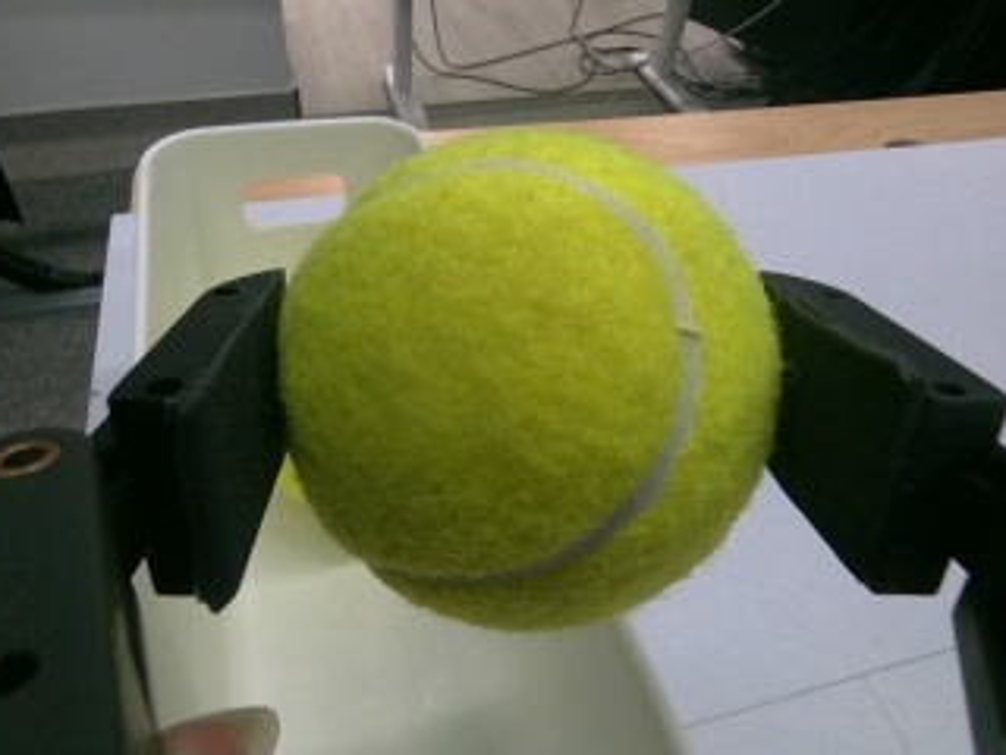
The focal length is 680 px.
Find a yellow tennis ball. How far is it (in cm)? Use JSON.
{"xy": [523, 369], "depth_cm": 7.9}
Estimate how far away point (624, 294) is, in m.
0.080
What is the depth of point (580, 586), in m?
0.086
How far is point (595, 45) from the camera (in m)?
2.236
